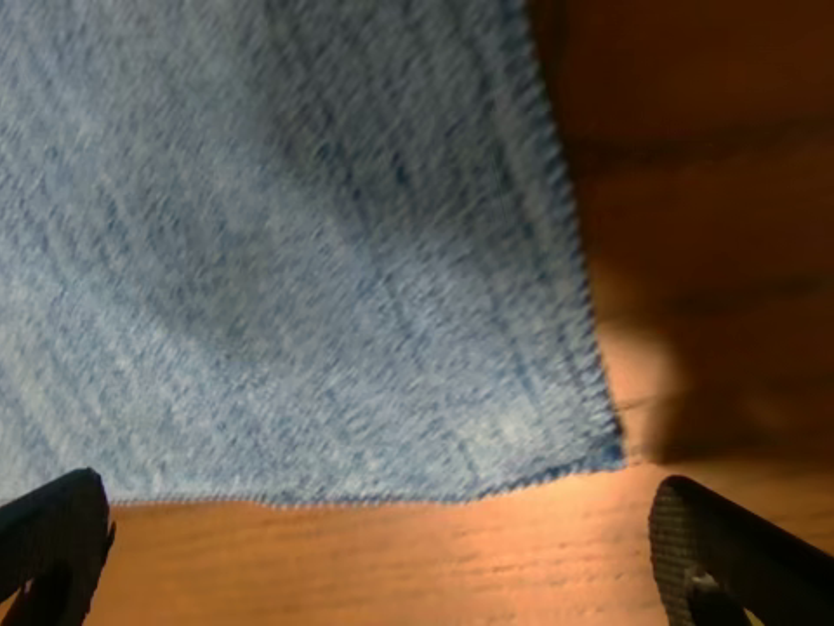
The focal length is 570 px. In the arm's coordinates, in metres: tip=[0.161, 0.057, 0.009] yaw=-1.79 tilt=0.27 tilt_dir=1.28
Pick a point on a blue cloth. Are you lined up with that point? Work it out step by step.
Blue cloth: pixel (202, 261)
Going straight down, the gripper lands at: (404, 437)
Gap right in the image: about -0.042 m
Gap up in the image: about 0.034 m
Image right, in the arm's axes = (cos(yaw), sin(yaw)) = (cos(-1.79), sin(-1.79)) = (-0.217, -0.976)
Image up, in the arm's axes = (-sin(yaw), cos(yaw)) = (0.976, -0.217)
Move = gap right * image right + gap up * image up = -0.042 * (-0.217, -0.976) + 0.034 * (0.976, -0.217) = (0.042, 0.034) m
Goal = tip + move = (0.161, 0.057) + (0.042, 0.034) = (0.203, 0.091) m
Distance to move = sqrt(0.042^2 + 0.034^2) = 0.054 m
Lined up (within 0.02 m)? 0.054 >= 0.02, so no
